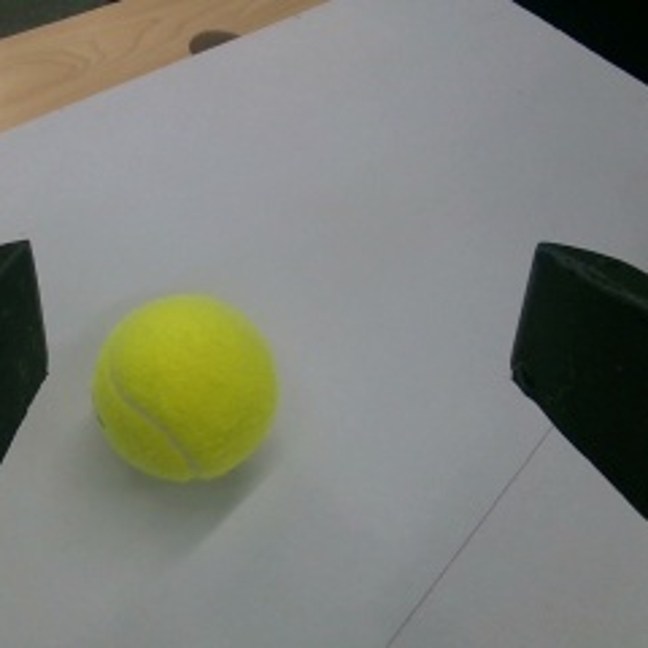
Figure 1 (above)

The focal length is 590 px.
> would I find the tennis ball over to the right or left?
left
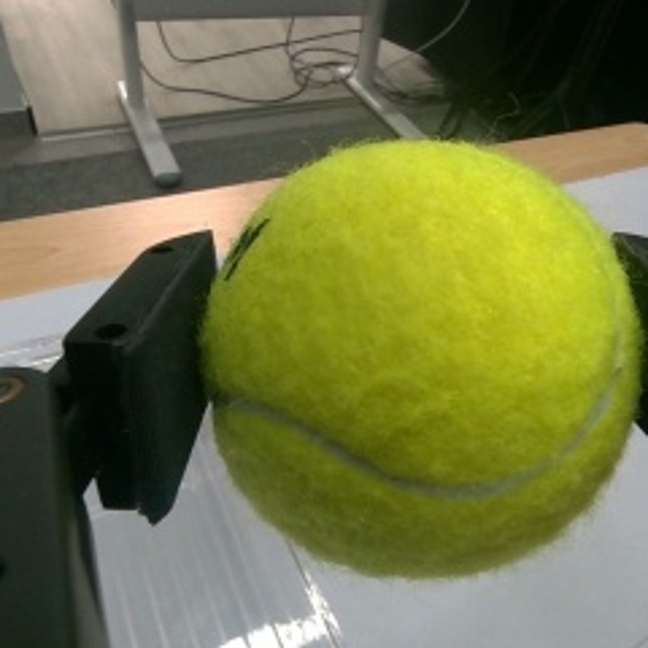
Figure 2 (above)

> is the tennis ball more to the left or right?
right
